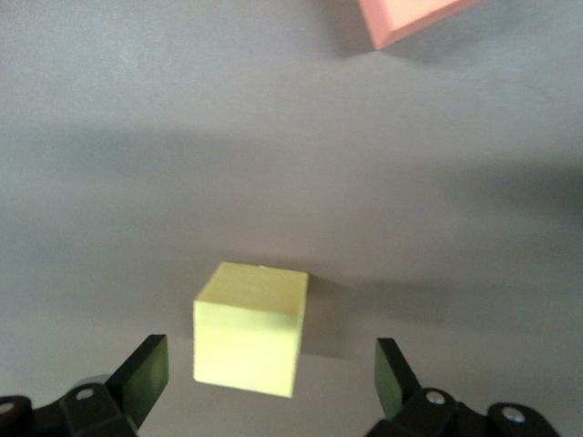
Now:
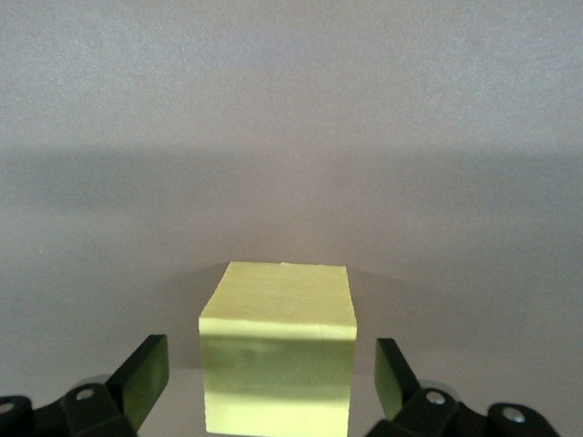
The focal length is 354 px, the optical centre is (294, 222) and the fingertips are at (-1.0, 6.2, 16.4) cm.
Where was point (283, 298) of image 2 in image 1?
[255, 292]
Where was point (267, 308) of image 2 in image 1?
[242, 298]
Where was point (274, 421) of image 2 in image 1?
[240, 377]
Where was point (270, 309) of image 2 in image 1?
[244, 299]
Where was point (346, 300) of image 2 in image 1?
[300, 298]
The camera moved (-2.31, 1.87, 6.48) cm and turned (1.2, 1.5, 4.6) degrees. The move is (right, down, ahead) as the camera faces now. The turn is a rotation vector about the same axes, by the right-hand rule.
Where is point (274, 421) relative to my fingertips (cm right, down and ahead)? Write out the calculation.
Same point in image 1: (240, 377)
Lens distortion: small
With the camera's turn undone = (240, 377) rotated by (-1.2, -1.5, -4.6) degrees = (243, 391)
Disparity in x = 243 - 274 = -31 px
Pixels from centre = 243 - 294 = -51 px
Depth = (focal length * move right - pixels from centre * move ahead) / disparity = (354 * (-2.31) - (-51) * 6.48) / (-31) = (-817.74 - (-330.48)) / (-31) = -487.26 / (-31) = 15.7 cm
Right of the camera = (x - centre x) * depth / focal length = (274 - 294) * 15.7 / 354 = -0.9 cm
Down from the camera = (y - centre y) * depth / focal length = (421 - 222) * 15.7 / 354 = 8.8 cm
Offset = (right, down, depth) - fingertips = (-0.9, 8.8, 15.7) - (-1.0, 6.2, 16.4) = (0.1, 2.6, -0.7) cm
Would closing now pinch that exact spot? no
